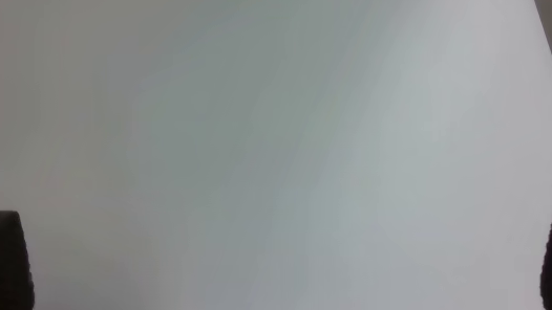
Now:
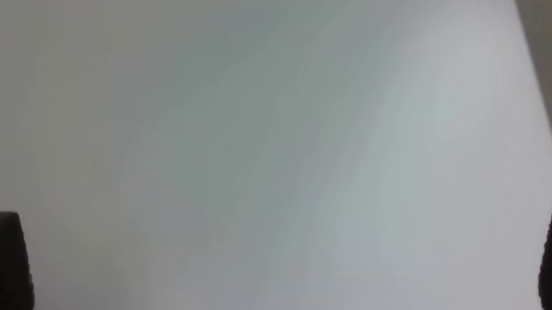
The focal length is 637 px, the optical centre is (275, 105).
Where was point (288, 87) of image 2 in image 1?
[290, 22]
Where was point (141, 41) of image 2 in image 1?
out of view
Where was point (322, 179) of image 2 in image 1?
[327, 110]
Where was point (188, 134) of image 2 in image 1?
[190, 66]
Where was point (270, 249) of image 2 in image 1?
[275, 176]
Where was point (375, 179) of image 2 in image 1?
[380, 110]
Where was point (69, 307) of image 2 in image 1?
[74, 228]
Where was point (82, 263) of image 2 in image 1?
[86, 187]
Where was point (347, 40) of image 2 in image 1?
out of view
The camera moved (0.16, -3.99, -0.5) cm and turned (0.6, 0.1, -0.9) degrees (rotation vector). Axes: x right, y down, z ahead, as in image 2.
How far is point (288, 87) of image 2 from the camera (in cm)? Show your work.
In image 1: (290, 22)
Lens distortion: small
Corrected for the turn = (290, 22) rotated by (-0.6, -0.1, 0.9) degrees = (290, 29)
Disparity in y = 29 - 87 = -58 px
Pixels from centre = 29 - 105 = -76 px
Depth = (focal length * move down - pixels from centre * move ahead) / disparity = (637 * (-3.99) - (-76) * (-0.5)) / (-58) = (-2541.63 - 38) / (-58) = -2579.63 / (-58) = 44.5 cm
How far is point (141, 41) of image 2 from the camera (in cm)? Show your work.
In image 1: out of view, so can't triangulate
Depth ~ 43.8 cm
